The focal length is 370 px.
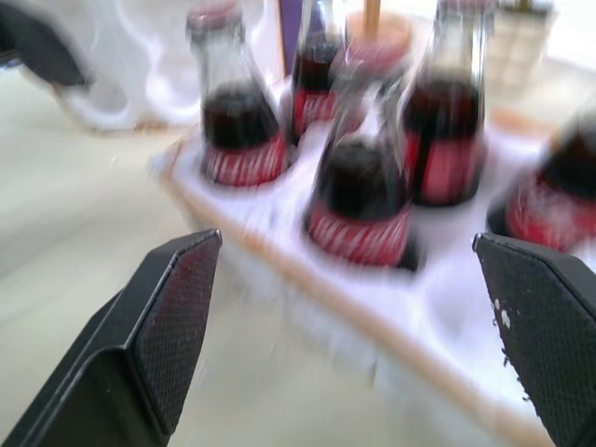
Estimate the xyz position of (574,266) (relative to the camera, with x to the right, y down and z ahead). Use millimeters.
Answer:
(55, 9, 71)

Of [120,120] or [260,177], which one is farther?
[120,120]

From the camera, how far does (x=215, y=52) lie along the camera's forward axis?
0.197 metres

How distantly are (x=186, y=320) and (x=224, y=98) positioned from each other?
0.165 m

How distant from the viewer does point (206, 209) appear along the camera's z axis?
21.8cm

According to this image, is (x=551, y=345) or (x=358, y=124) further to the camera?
(x=358, y=124)

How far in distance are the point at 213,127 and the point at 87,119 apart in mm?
295

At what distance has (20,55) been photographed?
6.73 inches

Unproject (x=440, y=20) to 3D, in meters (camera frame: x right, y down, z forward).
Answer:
(0.075, -0.104, 0.186)

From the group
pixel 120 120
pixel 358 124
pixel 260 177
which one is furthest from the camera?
pixel 120 120

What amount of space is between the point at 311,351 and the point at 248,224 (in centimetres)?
9.9

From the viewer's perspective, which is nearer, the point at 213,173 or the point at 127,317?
the point at 127,317

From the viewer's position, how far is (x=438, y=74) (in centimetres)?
20.0

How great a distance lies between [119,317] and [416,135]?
0.194 metres

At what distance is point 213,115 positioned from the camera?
0.716 ft

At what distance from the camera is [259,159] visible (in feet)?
0.747

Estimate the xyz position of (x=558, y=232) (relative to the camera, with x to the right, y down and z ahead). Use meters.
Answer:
(0.129, 0.005, 0.176)

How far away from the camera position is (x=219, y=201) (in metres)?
0.216

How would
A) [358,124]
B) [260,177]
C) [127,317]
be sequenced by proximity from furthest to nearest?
[260,177]
[358,124]
[127,317]

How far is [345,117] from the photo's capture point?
16.4 centimetres

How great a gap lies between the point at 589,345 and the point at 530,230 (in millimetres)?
146

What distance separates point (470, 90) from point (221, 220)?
0.158 metres

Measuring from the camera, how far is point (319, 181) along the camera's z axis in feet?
0.615
